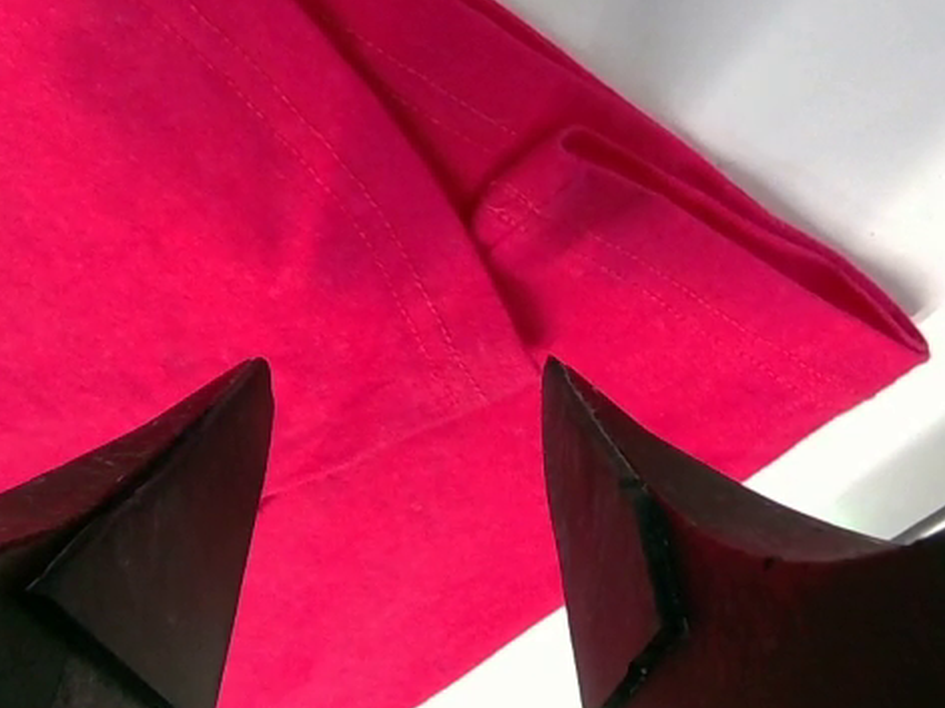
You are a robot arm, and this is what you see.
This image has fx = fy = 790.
Prompt: What forward advance puts the fingertips level with the red cloth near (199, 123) in centimetres? Roughly is fine. Leave out the unit.
Response: 4

Prompt: how far sideways is the red cloth from the tool tip
I need it in centimetres. Roughly is fine.
Response: left 4

